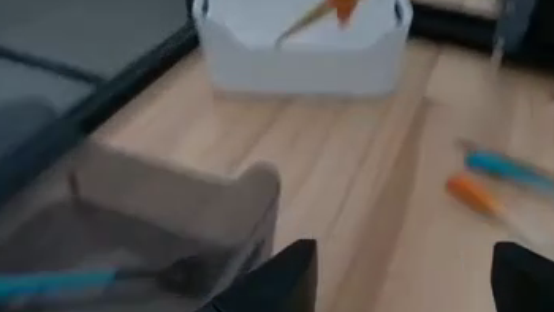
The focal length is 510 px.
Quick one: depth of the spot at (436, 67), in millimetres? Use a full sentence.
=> Seen from the camera, the spot at (436, 67) lies at a depth of 545 millimeters.
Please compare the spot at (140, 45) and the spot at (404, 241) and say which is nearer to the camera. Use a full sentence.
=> Between the spot at (140, 45) and the spot at (404, 241), the one more in the foreground is the spot at (404, 241).
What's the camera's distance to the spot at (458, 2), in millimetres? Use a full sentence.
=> The distance between the camera and the spot at (458, 2) comes out to 659 millimeters.
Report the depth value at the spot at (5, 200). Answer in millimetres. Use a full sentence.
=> The distance between the camera and the spot at (5, 200) comes out to 384 millimeters.
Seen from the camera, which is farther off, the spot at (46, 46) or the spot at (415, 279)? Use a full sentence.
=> Of the spot at (46, 46) and the spot at (415, 279), the one sitting further away is the spot at (46, 46).
